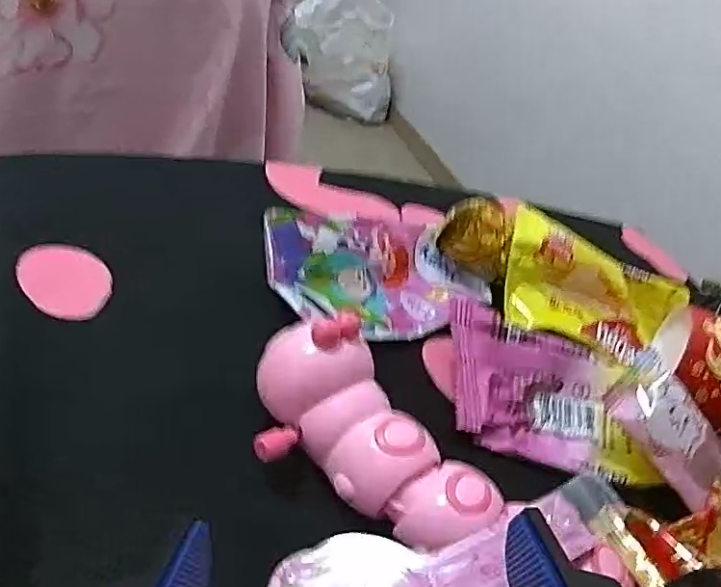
[request] For this image, is the camera closer to the yellow wrapper located at [583, 279] or not, when compared with the pink caterpillar toy located at [362, 433]? (Y/N)
[reply] N
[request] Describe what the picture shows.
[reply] A pink segmented toy lies on a black surface with pink spots, beside a pile of colorful shiny packets, with a gripper's blue tips at the bottom edge and a plastic bag by the wall behind.
[request] Estimate the distance between the camera and the pink wrapper located at [535, 394].
[reply] 230 millimeters
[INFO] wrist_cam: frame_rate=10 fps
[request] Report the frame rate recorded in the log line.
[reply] The recorded frame rate is 10 fps.
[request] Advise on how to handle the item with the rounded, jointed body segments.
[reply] Grip it gently around one of its body segments, since the joints may bend and the small protruding parts could catch.
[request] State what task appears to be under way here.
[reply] A gripper seems to be picking up or sorting small items on a dark surface.
[request] is the camera less than 700 millimeters away from the surface at [675, 41]
(Y/N)
[reply] N
